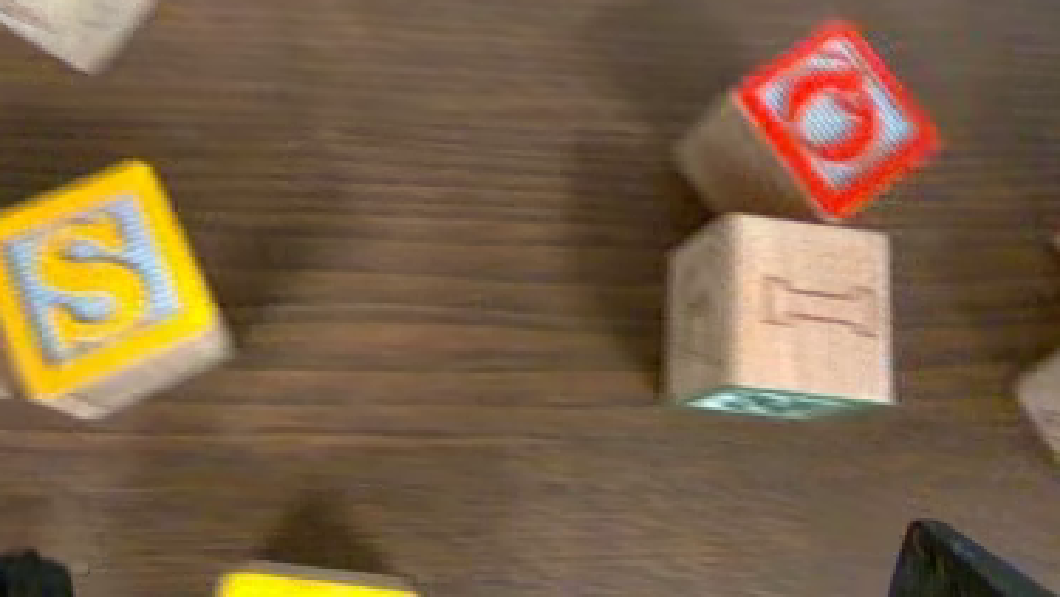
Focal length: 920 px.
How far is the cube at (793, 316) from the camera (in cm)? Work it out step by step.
Physical size: about 3.9 cm
Endpoints: (667, 314), (887, 319)
Size in the image = sqrt((887 - 667)^2 + (319 - 314)^2) = 220 px
Depth = focal length * physical size / size in the image = 920 * 3.9 / 220 = 16.3 cm
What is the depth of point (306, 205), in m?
0.184
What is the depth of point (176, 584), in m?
0.164
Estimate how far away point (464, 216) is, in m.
0.188
